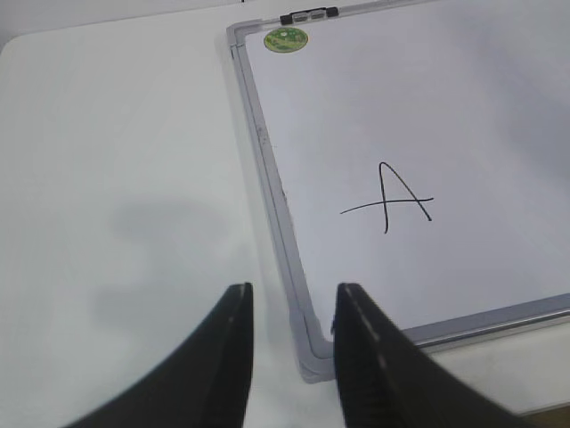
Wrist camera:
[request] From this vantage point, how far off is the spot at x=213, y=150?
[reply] 44.2 centimetres
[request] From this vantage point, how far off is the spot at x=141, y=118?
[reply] 47.9 centimetres
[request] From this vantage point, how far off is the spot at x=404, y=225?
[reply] 36.9 centimetres
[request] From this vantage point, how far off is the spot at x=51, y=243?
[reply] 38.2 centimetres
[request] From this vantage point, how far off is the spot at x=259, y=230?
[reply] 37.9 centimetres
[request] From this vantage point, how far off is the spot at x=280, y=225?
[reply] 37.7 centimetres
